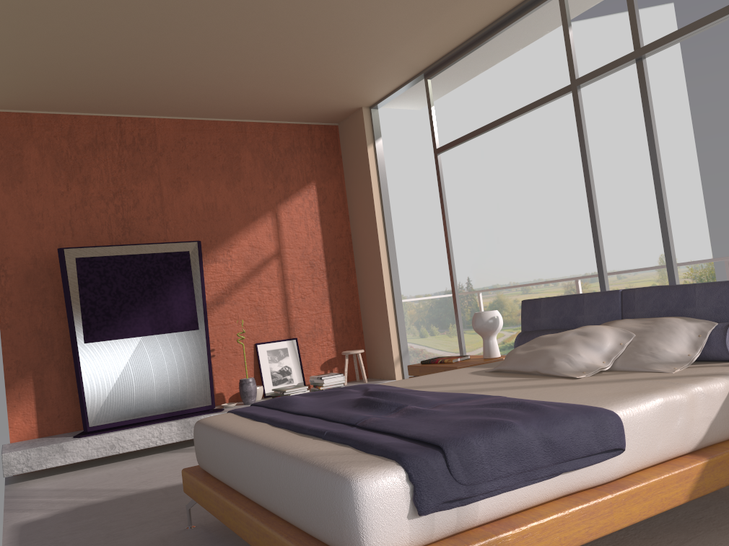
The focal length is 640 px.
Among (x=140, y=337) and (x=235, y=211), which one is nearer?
(x=140, y=337)

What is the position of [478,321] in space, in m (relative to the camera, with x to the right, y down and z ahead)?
(0.82, 0.35, 4.58)

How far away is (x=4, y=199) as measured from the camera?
18.3 feet

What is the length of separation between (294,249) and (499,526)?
201 inches

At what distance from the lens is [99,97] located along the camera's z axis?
18.5 feet

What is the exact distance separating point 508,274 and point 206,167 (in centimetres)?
1786

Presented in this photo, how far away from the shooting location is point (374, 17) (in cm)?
474

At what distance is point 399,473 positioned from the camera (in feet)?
6.06

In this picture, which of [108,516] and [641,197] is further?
[641,197]

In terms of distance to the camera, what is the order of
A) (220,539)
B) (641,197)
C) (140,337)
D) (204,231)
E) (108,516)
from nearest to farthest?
(220,539) → (108,516) → (140,337) → (204,231) → (641,197)

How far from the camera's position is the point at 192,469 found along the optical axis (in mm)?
3308

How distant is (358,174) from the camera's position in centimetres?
695

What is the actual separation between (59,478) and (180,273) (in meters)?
1.94

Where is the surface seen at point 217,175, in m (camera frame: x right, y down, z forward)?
(-1.50, -0.99, 6.52)

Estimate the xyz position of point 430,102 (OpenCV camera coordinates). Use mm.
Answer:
(614, -1589, 5949)

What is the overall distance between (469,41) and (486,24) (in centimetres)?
25

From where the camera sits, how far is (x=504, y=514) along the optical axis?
201 cm

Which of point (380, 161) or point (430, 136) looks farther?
point (430, 136)

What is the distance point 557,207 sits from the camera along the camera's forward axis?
22748 millimetres

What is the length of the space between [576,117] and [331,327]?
139 inches

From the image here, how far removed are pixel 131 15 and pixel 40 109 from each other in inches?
78.8

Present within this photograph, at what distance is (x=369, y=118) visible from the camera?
680cm

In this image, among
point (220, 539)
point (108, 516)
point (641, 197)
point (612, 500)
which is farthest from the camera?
point (641, 197)
